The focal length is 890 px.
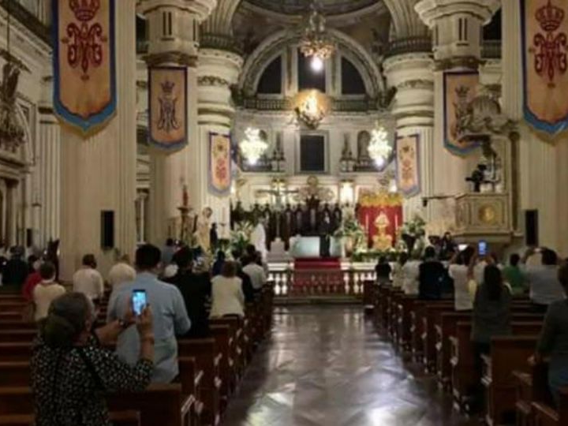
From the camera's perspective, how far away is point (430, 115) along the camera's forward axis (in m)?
31.5

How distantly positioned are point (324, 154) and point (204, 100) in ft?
45.5

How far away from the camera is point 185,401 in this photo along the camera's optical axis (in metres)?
6.18

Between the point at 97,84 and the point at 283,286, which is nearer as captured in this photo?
the point at 97,84

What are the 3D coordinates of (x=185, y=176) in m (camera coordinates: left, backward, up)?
(2.55, -23.12, 0.95)

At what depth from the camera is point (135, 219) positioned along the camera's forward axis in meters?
15.5

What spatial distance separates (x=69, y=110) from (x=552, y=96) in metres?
7.63

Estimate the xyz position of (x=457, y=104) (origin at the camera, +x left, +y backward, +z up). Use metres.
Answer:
(-4.40, -22.34, 2.76)

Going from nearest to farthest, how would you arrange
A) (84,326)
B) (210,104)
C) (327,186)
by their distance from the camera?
(84,326) < (210,104) < (327,186)

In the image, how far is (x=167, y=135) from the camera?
20307 mm

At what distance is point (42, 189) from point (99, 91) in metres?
12.3

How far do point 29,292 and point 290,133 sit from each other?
34173 millimetres

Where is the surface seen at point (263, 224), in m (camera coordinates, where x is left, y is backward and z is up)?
(0.91, -40.10, -0.52)

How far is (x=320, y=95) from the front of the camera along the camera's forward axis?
1511 inches

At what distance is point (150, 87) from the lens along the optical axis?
2046 centimetres

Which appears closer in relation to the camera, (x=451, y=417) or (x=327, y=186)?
(x=451, y=417)

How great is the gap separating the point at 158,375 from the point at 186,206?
1594cm

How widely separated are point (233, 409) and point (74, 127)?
5.89m

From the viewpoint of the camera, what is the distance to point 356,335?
16.2 metres

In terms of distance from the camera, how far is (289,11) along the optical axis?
41.5 m

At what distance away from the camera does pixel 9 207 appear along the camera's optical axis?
75.6 ft

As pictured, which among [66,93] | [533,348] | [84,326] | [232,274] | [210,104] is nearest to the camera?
[84,326]

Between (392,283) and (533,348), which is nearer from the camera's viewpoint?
(533,348)
